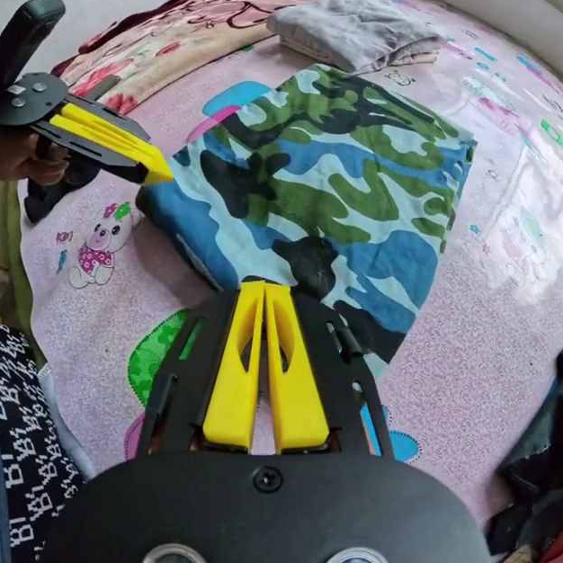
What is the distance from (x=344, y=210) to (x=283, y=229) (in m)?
0.077

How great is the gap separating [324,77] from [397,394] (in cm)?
53.6

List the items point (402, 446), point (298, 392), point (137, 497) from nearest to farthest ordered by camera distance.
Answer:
point (137, 497) → point (298, 392) → point (402, 446)

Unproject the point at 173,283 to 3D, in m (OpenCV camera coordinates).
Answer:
(-0.150, 0.003, 0.331)

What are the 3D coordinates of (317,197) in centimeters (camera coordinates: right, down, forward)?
(4.6, -10.4, 30.4)

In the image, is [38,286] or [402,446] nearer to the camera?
[402,446]

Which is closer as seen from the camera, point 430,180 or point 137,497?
point 137,497

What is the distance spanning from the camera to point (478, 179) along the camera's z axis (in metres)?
0.364

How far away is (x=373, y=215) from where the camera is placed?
29.3cm

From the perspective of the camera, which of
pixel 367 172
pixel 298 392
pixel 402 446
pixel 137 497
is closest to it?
pixel 137 497

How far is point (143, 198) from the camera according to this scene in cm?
32.1

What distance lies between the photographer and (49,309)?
1.083 ft

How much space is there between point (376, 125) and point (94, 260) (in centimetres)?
51.3

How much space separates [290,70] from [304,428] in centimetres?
70.4

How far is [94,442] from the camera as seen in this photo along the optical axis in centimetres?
26.6

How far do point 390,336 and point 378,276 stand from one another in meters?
0.063

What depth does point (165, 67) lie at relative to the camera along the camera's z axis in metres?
0.492

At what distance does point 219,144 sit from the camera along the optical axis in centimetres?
34.1

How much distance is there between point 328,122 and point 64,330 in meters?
0.552

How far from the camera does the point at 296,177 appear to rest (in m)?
0.319

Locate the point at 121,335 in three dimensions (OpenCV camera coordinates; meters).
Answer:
(-0.226, 0.076, 0.311)

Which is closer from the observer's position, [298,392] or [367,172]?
[298,392]

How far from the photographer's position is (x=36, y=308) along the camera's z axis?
337 mm
